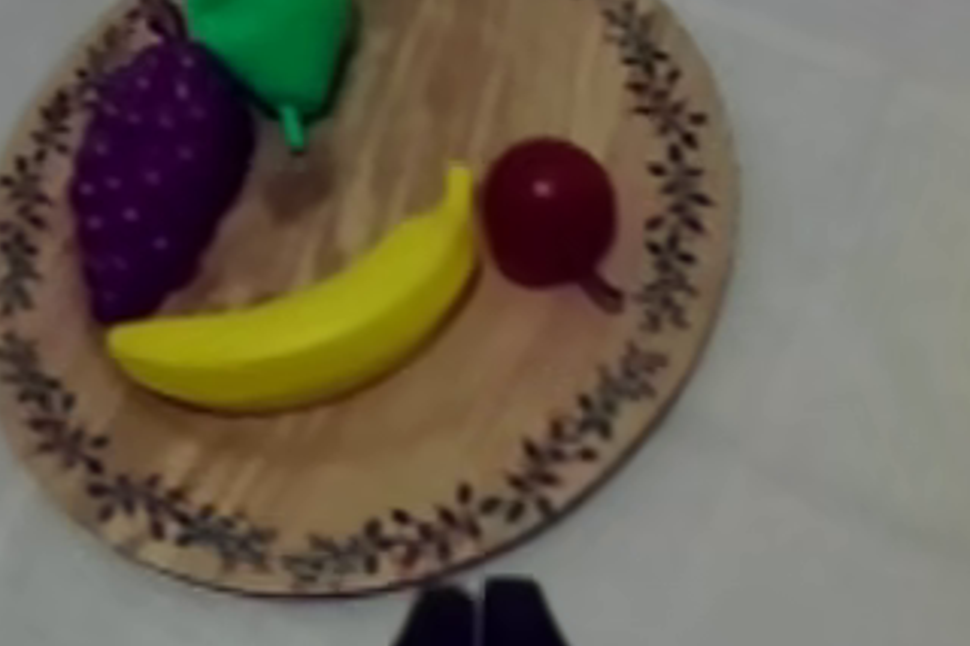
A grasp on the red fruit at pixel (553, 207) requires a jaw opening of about 0.046 metres.
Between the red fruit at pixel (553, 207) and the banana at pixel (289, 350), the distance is 0.101 metres.
